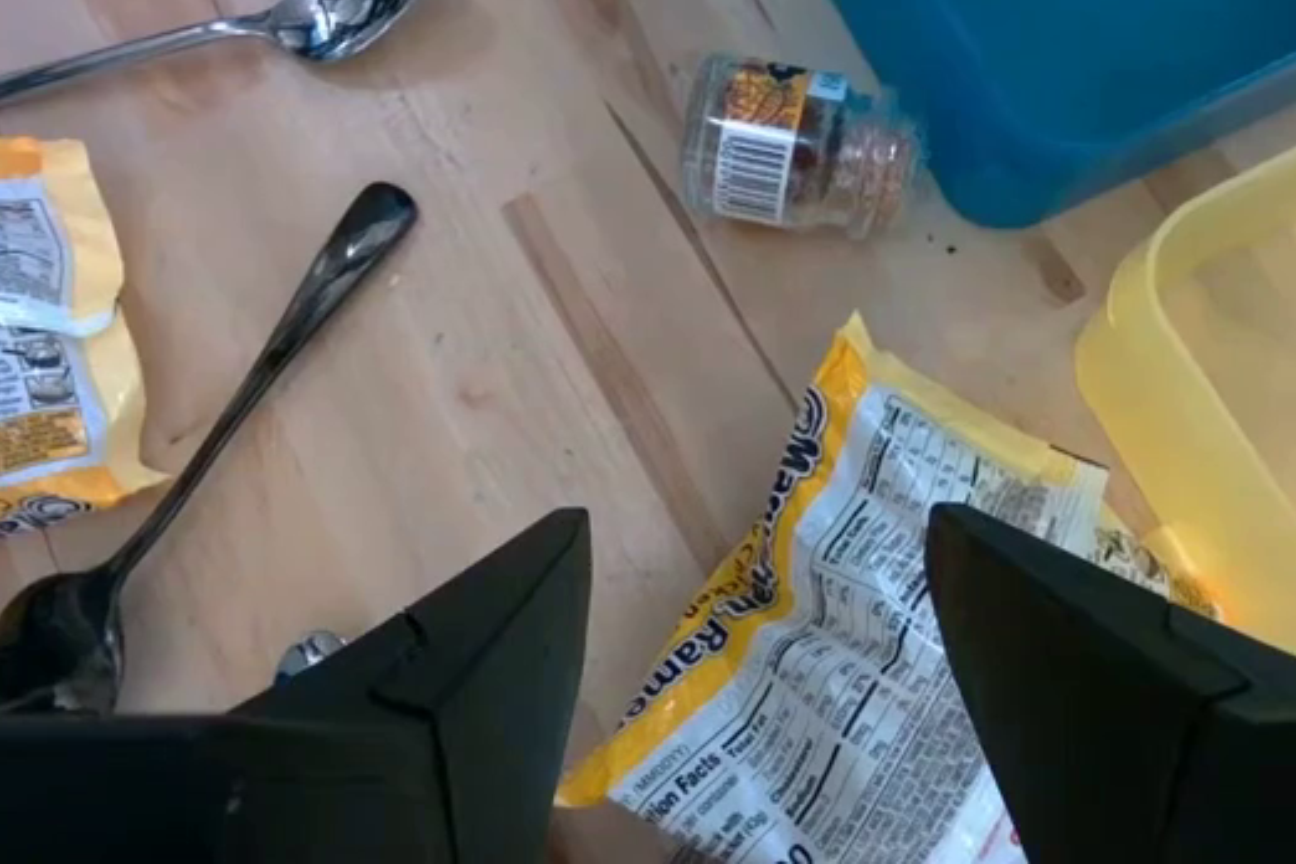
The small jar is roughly 0.04 metres across.
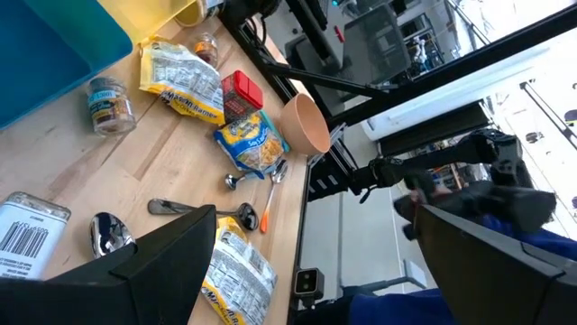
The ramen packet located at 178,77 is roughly 0.08 metres across.
